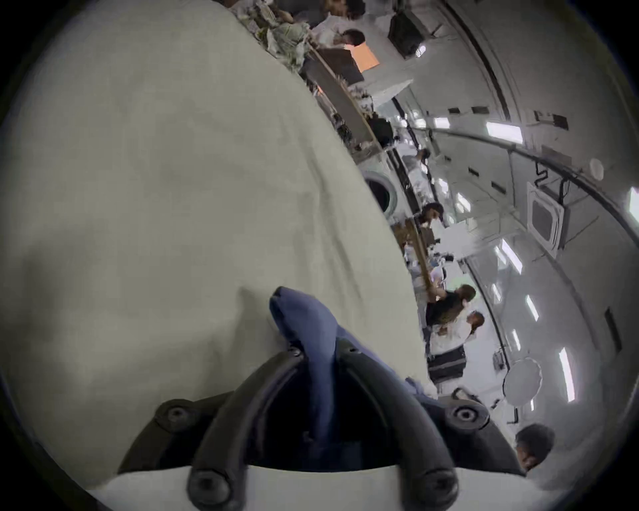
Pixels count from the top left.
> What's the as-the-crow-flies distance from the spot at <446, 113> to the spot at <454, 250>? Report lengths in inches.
219.6
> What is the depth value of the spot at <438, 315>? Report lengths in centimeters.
160.9
